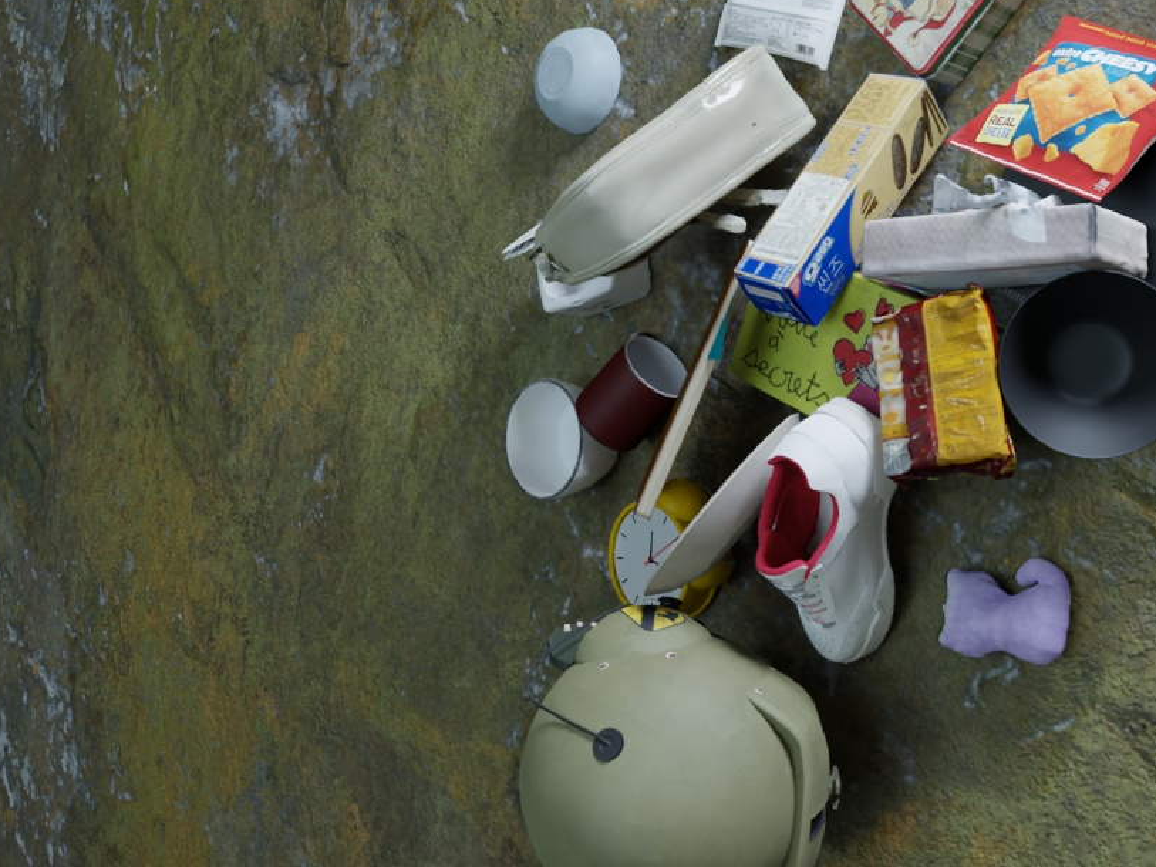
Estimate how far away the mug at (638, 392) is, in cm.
121.1
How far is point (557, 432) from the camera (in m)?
1.230
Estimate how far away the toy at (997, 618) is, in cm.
95.6
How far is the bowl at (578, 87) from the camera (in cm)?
130.1
